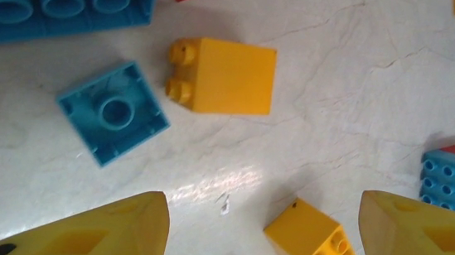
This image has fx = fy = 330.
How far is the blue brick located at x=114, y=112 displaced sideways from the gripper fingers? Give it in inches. For the blue brick located at x=114, y=112: 2.3 in to the left.
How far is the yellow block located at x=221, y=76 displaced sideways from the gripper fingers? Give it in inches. For the yellow block located at x=221, y=76: 0.7 in to the left.
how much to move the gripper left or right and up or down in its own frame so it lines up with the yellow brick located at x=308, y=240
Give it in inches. To center the yellow brick located at x=308, y=240 on the tool axis, the gripper moves 1.0 in to the right and 3.3 in down.
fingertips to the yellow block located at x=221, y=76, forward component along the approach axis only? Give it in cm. Roughly 5.9 cm ahead of the tips.
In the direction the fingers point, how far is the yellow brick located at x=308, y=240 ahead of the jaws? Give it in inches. 2.2 in or so.
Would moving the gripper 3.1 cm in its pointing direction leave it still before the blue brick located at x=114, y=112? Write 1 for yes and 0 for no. 1
